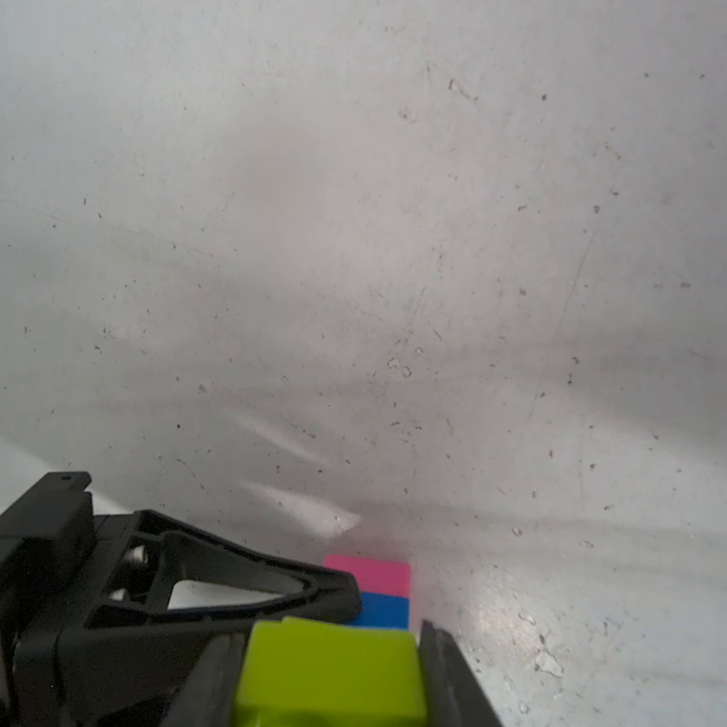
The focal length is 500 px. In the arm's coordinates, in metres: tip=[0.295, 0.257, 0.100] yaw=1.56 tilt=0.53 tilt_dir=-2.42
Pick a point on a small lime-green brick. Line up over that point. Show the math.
Small lime-green brick: pixel (329, 692)
Going straight down, the gripper lands at: (330, 664)
Offset right in the image ≈ 0.007 m
Offset up in the image ≈ 0.008 m (measured in the arm's xy plane; from this camera angle, the point appears below the landing spot)
Image right, in the arm's axes = (cos(yaw), sin(yaw)) = (cos(1.56), sin(1.56)) = (0.011, 1.000)
Image up, in the arm's axes = (-sin(yaw), cos(yaw)) = (-1.000, 0.011)
Move = offset right × image right + offset up × image up = 0.007 × (0.011, 1.000) + 0.008 × (-1.000, 0.011) = (-0.008, 0.007) m
Target = tip + move = (0.295, 0.257) + (-0.008, 0.007) = (0.287, 0.264) m
Length of the move = √((-0.008)² + 0.007²) = 0.011 m
Lined up before the move (within 0.02 m)? 0.011 < 0.02, so yes
